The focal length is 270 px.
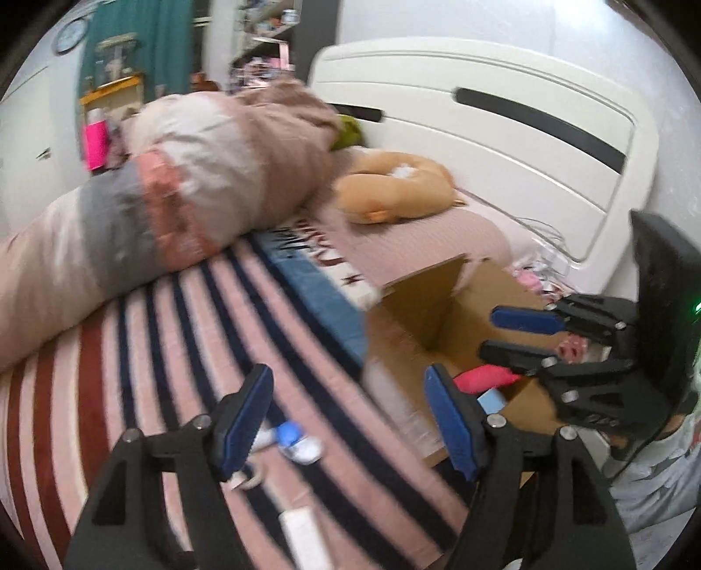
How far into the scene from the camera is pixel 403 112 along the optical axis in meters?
0.763

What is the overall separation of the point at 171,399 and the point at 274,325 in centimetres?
20.8

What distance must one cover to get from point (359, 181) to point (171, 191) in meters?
0.386

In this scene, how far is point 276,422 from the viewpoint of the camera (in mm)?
304

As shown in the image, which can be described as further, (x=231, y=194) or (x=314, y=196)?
(x=314, y=196)

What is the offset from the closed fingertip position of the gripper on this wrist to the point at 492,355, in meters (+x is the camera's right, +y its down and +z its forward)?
(0.093, 0.003, 0.023)

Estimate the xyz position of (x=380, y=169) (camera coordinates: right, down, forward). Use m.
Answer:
(0.081, -0.331, 0.645)

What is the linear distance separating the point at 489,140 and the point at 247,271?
2.336 ft

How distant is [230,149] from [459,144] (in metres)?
0.629

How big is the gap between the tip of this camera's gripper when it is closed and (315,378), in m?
0.247

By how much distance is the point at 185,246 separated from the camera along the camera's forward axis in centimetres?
47.5

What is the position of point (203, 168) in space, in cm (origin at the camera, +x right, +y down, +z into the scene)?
(-26.8, -23.4, 39.8)

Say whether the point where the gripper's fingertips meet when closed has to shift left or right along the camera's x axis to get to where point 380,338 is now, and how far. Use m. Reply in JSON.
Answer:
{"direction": "right", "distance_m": 0.028}

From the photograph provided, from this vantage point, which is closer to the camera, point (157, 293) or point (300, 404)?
point (300, 404)

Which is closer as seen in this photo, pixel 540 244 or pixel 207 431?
pixel 207 431

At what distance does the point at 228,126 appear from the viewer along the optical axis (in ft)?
1.287

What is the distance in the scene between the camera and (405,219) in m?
0.548

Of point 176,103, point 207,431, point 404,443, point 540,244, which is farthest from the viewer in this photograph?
point 540,244

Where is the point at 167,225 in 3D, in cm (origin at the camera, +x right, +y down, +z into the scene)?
(-35.7, -14.0, 42.5)

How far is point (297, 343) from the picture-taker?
0.404m

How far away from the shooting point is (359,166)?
677 mm

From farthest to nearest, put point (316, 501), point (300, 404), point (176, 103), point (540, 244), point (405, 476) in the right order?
point (540, 244)
point (176, 103)
point (300, 404)
point (405, 476)
point (316, 501)

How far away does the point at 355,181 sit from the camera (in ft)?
1.772

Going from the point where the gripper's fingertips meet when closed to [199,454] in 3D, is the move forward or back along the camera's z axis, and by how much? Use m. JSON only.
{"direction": "back", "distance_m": 0.072}

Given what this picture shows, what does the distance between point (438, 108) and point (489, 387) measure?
803 millimetres

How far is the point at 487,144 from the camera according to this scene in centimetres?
59.1

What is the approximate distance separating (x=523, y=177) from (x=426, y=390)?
2.291 ft
